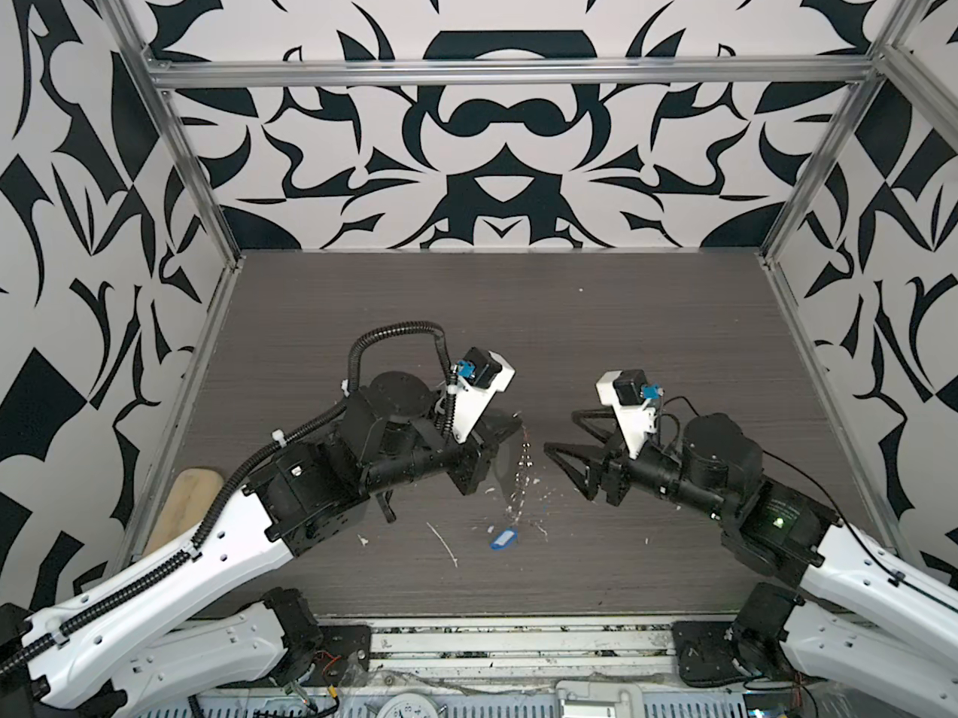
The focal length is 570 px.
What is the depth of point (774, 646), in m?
0.640
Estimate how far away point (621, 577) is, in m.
0.822
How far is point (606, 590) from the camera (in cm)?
80.9
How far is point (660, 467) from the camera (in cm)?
61.4
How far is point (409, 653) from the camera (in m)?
0.766
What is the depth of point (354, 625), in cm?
76.9
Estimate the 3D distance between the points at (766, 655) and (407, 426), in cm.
51.5
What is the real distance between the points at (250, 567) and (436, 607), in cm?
40.5
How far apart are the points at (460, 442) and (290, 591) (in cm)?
31.2
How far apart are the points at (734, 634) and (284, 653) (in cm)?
52.7
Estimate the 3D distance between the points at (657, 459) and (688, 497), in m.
0.047
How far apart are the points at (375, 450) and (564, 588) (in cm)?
46.3
